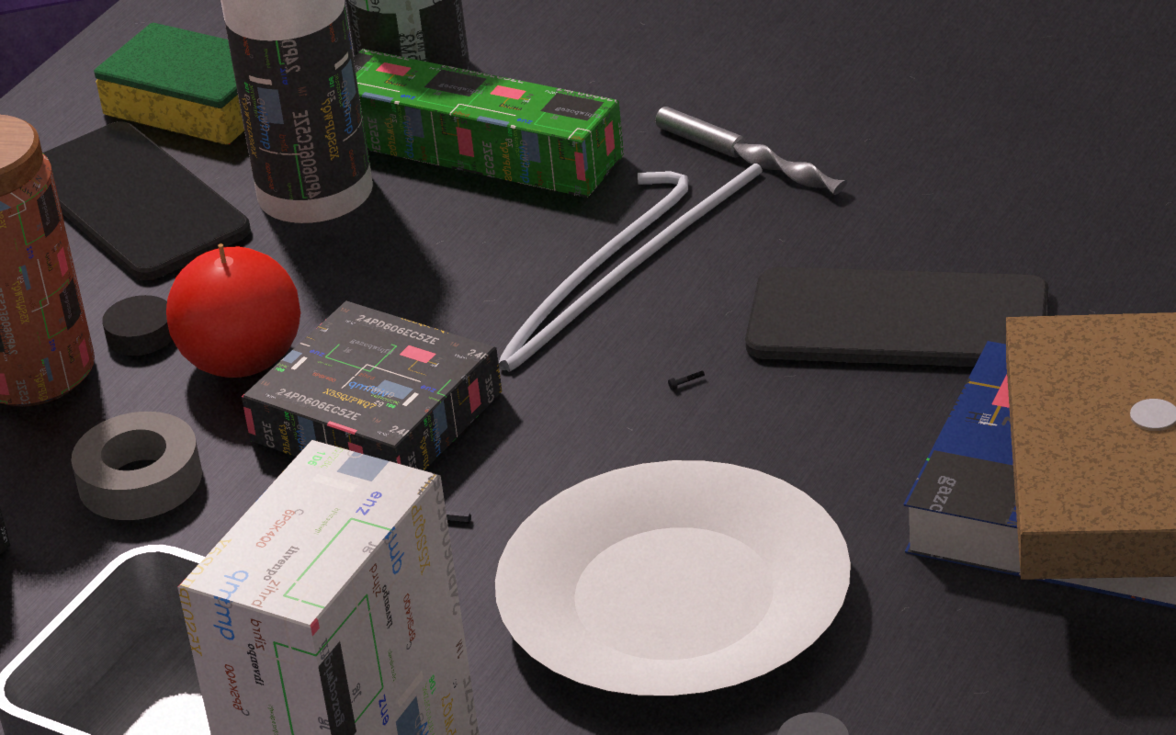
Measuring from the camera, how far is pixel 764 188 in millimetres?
1617

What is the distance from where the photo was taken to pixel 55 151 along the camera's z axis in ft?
5.560

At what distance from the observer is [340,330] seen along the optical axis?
149.6cm

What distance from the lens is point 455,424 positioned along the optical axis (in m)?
1.460

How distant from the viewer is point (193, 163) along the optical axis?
1688 mm

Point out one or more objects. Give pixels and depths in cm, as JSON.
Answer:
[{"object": "coin", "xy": [1153, 414], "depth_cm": 134.1}, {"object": "box", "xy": [488, 123], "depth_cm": 162.6}]

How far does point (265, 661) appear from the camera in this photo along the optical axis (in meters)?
1.131

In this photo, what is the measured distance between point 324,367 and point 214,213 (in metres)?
0.193

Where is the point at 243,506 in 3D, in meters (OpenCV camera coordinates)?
(-0.166, 0.067, 1.437)

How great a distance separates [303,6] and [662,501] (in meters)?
0.346

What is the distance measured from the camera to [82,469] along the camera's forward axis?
4.727 ft

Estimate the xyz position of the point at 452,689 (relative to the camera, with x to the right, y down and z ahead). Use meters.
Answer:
(-0.055, 0.132, 1.222)

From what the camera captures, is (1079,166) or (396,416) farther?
(1079,166)

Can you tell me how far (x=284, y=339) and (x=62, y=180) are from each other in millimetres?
239

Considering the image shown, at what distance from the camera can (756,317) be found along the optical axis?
4.955ft

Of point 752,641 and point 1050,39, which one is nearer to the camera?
point 752,641

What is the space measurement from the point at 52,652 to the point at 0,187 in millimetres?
253

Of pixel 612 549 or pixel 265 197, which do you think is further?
pixel 265 197
